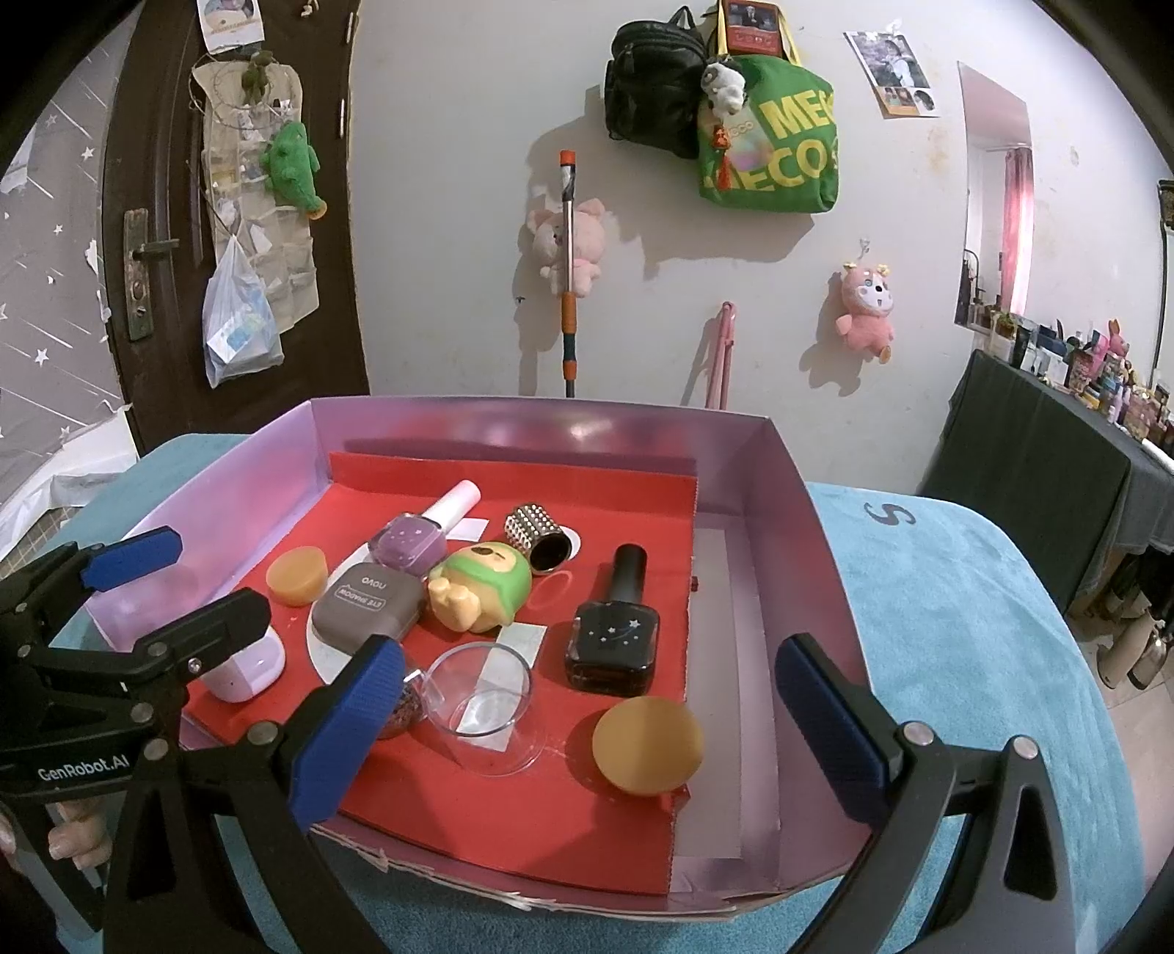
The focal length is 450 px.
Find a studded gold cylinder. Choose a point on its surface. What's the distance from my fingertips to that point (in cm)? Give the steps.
Where the fingertips would meet: at (591, 633), depth ~ 12.9 cm
Studded gold cylinder: at (532, 531), depth ~ 21.9 cm
Forward = object depth - fingertip depth = 21.9 - 12.9 = 9.0 cm
Right of the fingertips ~ -2.8 cm
Down from the fingertips ~ -2.6 cm
Total distance = sqrt(forward**2 + right**2 + down**2) = sqrt(9.0**2 + (-2.8)**2 + (-2.6)**2) = 9.8 cm
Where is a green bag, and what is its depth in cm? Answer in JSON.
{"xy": [789, 177], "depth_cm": 68.2}
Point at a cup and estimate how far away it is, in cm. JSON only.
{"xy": [478, 690], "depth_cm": 16.9}
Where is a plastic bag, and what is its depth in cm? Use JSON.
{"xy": [242, 343], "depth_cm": 65.5}
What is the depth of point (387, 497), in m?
0.287
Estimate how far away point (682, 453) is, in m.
0.254
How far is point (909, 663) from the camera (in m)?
0.170
